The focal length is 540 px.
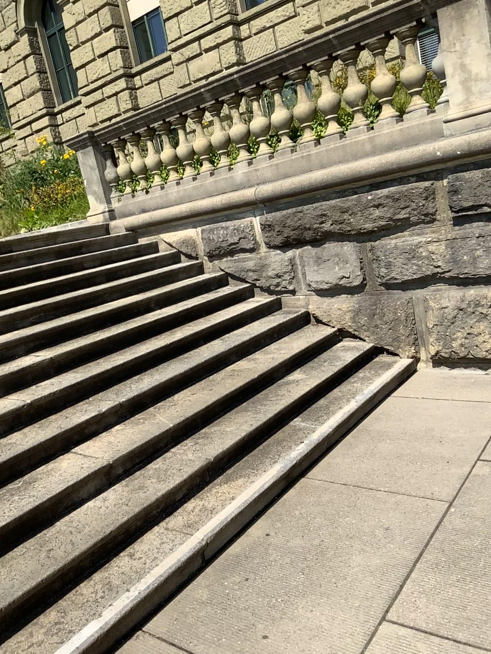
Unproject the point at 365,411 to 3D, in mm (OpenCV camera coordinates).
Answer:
(884, 666, 3963)

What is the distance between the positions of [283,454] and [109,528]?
1146mm

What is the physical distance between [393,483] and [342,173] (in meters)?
2.72

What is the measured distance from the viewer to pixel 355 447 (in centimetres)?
344

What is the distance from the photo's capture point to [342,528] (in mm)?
2617

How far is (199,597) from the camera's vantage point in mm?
2330

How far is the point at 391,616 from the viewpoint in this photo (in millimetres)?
2018

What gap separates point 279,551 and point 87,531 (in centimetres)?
90

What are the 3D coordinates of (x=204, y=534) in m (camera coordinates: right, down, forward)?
(-0.19, 1.02, 2.58)

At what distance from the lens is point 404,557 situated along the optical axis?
2.33m

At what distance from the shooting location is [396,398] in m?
4.09

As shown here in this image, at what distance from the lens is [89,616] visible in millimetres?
2197

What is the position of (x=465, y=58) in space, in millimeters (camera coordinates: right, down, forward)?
(1582, -1869, 3893)

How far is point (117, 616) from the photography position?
215cm

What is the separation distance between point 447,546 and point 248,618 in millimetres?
901

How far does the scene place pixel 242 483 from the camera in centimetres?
299
